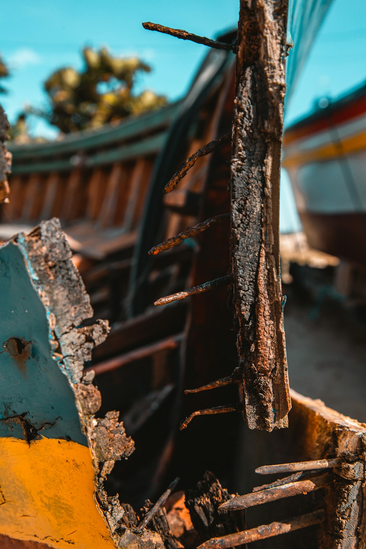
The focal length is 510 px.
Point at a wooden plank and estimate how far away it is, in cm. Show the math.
Position in the image: (99, 136)
Opposite edges: (13, 156), (174, 115)
Size in the image = √((174 - 13)² + (156 - 115)²) = 166 px
Actual size ≈ 130.0 cm
Depth = focal length · actual size / size in the image = 510 · 130.0 / 166 = 399.4 cm
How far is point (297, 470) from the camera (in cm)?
146.9
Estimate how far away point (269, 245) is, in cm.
134.9
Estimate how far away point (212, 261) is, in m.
1.868
